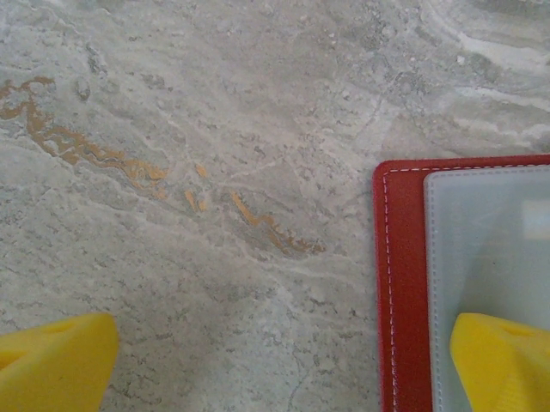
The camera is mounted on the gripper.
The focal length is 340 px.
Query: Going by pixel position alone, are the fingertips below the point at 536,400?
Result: no
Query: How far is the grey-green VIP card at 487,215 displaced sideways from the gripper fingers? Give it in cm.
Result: right: 6 centimeters
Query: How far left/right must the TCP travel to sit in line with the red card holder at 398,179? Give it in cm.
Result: right: 3 centimeters
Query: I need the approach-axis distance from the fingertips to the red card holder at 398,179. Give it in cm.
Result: roughly 3 centimeters
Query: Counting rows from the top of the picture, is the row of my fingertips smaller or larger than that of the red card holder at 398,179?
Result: larger
